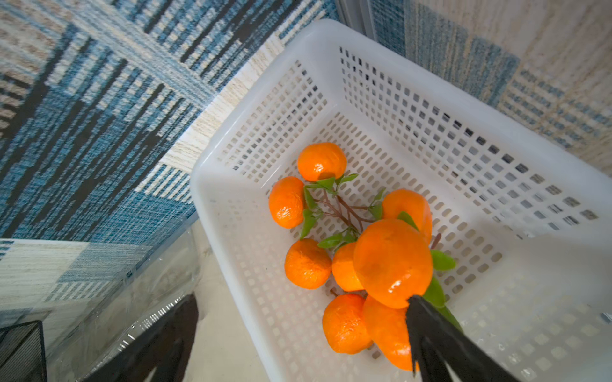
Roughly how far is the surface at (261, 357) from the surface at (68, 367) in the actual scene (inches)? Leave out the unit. 25.4
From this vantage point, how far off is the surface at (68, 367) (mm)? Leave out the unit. 502
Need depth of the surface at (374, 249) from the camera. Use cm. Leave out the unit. 16.6
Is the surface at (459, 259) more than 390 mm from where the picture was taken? no
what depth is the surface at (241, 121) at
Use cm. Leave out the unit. 28.3
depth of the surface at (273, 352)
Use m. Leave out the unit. 0.193
